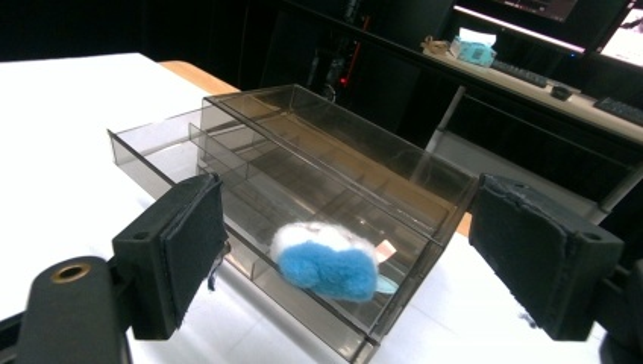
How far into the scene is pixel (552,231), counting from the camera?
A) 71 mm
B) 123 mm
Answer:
A)
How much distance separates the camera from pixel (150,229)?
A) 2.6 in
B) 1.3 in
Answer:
A)
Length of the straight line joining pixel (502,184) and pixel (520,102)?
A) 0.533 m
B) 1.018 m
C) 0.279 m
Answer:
B)
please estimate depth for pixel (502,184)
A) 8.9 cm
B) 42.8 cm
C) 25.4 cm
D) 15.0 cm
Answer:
A)
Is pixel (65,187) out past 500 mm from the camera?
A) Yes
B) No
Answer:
B)
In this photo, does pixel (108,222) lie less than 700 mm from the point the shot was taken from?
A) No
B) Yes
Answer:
B)
